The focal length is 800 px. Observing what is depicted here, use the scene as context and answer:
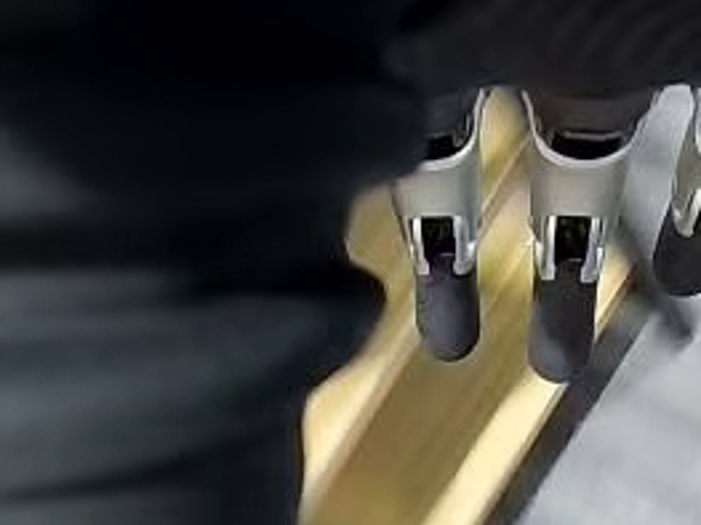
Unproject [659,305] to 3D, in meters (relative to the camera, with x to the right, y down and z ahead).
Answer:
(0.251, 0.031, 0.630)

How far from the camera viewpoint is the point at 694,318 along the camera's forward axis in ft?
2.062

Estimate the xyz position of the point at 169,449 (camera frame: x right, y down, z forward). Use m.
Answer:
(-0.012, 0.013, 0.057)

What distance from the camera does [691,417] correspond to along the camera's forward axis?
1.951 feet

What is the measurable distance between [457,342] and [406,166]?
0.107 metres

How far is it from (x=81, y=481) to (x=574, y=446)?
635 millimetres

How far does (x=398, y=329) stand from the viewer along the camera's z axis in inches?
17.25

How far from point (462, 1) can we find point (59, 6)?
0.029m

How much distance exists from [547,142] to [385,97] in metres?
0.074

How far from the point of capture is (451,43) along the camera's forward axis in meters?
0.067

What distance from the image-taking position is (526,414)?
572 mm

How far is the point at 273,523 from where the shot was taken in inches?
2.60

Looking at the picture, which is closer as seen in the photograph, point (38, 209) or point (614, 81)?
point (38, 209)

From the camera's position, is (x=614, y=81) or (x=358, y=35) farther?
(x=614, y=81)

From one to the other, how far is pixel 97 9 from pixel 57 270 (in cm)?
1.5

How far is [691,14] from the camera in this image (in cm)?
7.0

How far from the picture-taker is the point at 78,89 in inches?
1.86

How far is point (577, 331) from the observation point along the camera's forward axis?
0.170m

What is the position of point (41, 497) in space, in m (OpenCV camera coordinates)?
(-0.020, 0.016, 0.055)

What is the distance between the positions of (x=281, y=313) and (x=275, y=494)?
1.6 centimetres
